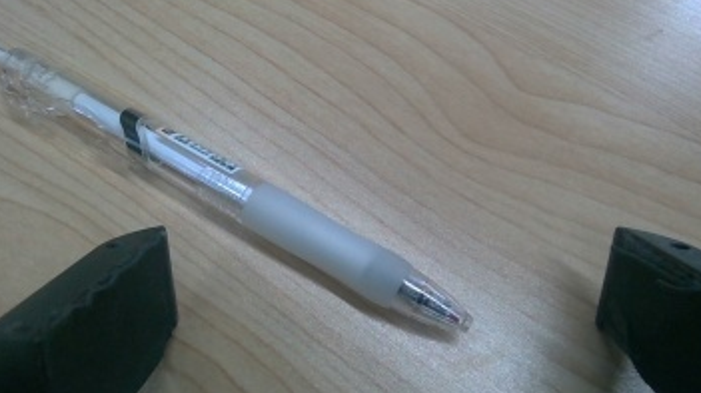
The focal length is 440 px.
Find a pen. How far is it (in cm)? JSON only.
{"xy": [40, 90], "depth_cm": 11.8}
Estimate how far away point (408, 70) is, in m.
0.129
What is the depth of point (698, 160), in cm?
11.5
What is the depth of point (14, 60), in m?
0.122
